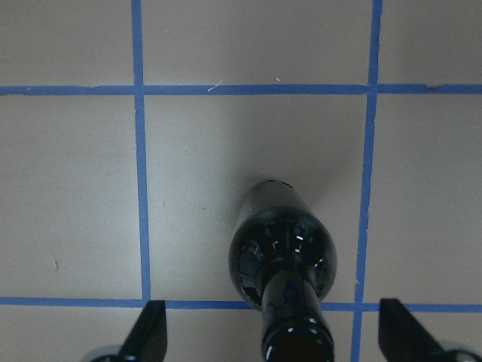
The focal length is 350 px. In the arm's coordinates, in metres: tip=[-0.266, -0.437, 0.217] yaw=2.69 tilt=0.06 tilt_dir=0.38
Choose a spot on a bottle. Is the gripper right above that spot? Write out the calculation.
Bottle: at (282, 253)
Going straight down, the gripper lands at: (270, 307)
Offset right in the picture ≈ 0.009 m
Offset up in the picture ≈ 0.009 m
Picture right, in the arm's axes = (cos(yaw), sin(yaw)) = (cos(2.69), sin(2.69)) = (-0.900, 0.436)
Picture up, in the arm's axes = (-sin(yaw), cos(yaw)) = (-0.436, -0.900)
Move = offset right * picture right + offset up * picture up = 0.009 * (-0.900, 0.436) + 0.009 * (-0.436, -0.900) = (-0.012, -0.004) m
Target = tip + move = (-0.266, -0.437) + (-0.012, -0.004) = (-0.278, -0.441) m
Length of the move = sqrt((-0.012)^2 + (-0.004)^2) = 0.013 m
Lined up (within 0.02 m)? 0.013 < 0.02, so yes
